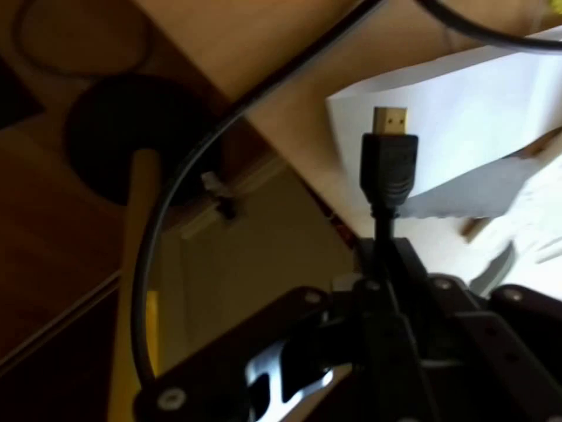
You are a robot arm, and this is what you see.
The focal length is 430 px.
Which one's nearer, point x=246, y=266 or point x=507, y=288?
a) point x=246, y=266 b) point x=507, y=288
b
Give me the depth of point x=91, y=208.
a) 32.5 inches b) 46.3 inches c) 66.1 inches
b
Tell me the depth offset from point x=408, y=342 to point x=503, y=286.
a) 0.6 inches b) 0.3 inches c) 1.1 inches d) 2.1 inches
c
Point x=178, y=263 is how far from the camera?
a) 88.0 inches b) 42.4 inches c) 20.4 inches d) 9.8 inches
b
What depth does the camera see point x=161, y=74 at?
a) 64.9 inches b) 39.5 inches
b
